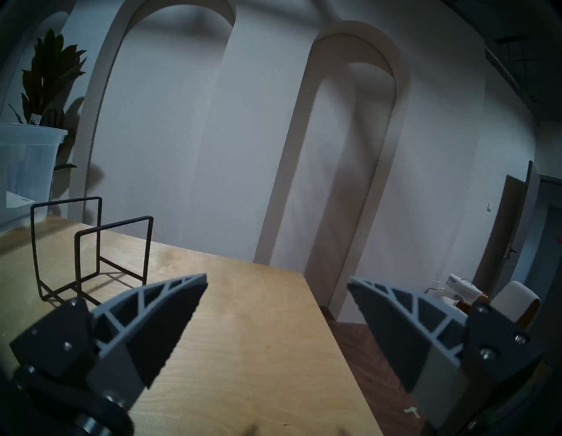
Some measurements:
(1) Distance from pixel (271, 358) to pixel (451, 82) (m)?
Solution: 2.21 metres
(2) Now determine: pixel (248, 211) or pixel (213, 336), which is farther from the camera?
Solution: pixel (248, 211)
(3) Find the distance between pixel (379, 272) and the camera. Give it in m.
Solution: 1.66 metres
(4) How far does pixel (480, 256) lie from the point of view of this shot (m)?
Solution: 2.12 metres
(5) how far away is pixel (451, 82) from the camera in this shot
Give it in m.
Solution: 1.41 metres
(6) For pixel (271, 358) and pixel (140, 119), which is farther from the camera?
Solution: pixel (140, 119)
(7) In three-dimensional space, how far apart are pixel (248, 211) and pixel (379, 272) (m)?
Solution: 1.15 metres
